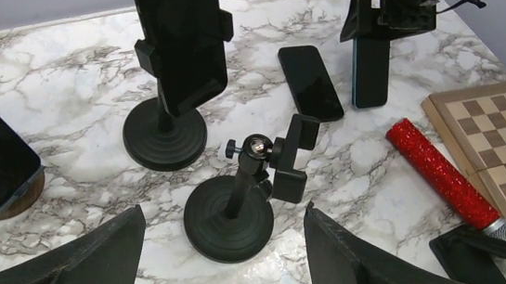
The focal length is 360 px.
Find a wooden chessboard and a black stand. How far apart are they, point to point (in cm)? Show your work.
Wooden chessboard: pixel (483, 124), depth ≈ 57.3 cm
Black stand: pixel (165, 143), depth ≈ 47.5 cm
Difference in the image plane ≈ 48.6 cm
Depth difference = 57.3 − 47.5 = 9.8 cm
Distance = √(difference in the image plane² + depth difference²) = √(48.6² + 9.8²) = 49.6 cm
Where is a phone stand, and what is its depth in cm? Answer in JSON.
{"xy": [229, 215], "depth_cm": 43.3}
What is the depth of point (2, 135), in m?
0.365
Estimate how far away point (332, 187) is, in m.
0.505
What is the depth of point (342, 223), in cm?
48.3
